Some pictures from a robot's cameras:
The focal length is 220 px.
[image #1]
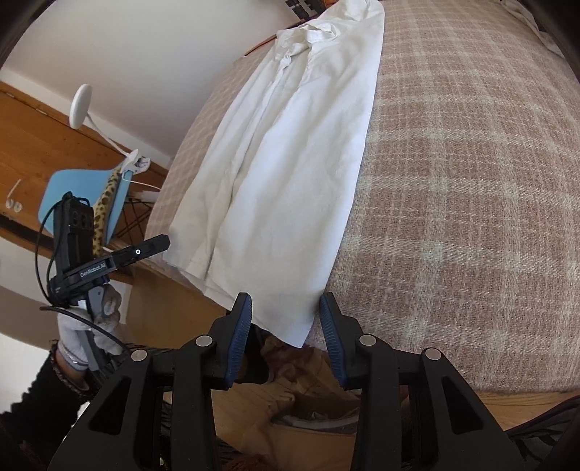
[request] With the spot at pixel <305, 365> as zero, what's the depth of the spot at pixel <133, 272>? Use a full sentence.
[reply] The additional distance from the camera to the spot at pixel <133, 272>, beyond the spot at pixel <305, 365>, is 90.0 centimetres.
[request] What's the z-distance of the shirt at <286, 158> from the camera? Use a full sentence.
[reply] The shirt at <286, 158> is at a depth of 16.9 centimetres.
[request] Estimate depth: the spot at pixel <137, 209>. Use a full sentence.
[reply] From where the picture was taken, the spot at pixel <137, 209> is about 78.7 centimetres away.
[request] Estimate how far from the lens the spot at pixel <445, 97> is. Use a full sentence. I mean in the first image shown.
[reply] The distance between the lens and the spot at pixel <445, 97> is 10.5 centimetres.
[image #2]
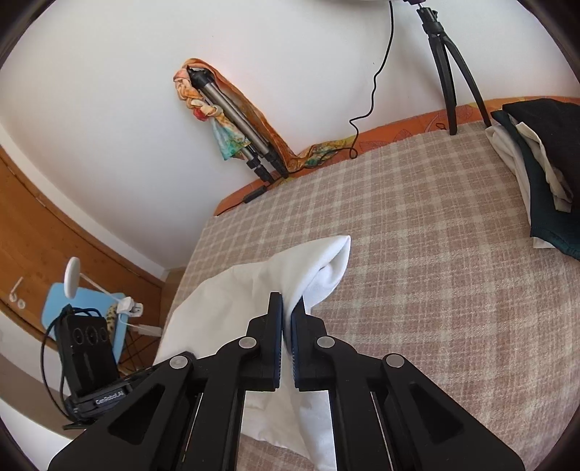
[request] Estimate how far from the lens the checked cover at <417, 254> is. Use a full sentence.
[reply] The camera's distance to the checked cover at <417, 254> comes out to 20.8 centimetres.
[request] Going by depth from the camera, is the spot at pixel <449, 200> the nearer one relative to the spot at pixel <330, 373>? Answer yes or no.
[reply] no
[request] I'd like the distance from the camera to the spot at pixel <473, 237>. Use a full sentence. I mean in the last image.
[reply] The distance between the lens and the spot at pixel <473, 237> is 17.0 centimetres.
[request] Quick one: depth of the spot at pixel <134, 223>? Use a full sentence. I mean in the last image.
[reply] The depth of the spot at pixel <134, 223> is 105.2 centimetres.
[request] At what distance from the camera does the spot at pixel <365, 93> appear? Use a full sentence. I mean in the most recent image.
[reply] The picture puts the spot at pixel <365, 93> at a depth of 33.0 centimetres.
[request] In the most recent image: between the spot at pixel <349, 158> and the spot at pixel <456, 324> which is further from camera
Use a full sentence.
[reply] Comparing the spot at pixel <456, 324> and the spot at pixel <349, 158>, the more distant object is the spot at pixel <349, 158>.
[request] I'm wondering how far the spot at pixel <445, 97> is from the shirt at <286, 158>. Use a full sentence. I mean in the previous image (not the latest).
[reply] Going straight from the shirt at <286, 158> to the spot at pixel <445, 97> covers 13.6 centimetres.
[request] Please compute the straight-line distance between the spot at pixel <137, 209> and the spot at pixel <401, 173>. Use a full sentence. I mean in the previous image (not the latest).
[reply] The spot at pixel <137, 209> and the spot at pixel <401, 173> are 96.9 centimetres apart.
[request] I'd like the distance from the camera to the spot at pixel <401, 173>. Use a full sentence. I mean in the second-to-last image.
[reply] The distance between the lens and the spot at pixel <401, 173> is 12.0 centimetres.
